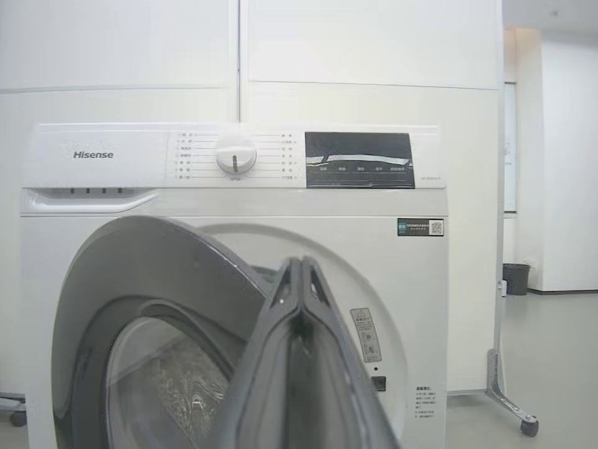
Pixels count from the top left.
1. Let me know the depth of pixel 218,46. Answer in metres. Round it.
1.0 meters
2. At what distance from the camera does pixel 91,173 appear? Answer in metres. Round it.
0.4 meters
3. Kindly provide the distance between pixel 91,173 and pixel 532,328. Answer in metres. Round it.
2.5 meters
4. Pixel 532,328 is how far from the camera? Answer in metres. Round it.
2.0 meters
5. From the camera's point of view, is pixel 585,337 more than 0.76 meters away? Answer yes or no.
yes
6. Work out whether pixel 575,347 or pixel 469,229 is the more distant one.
pixel 575,347
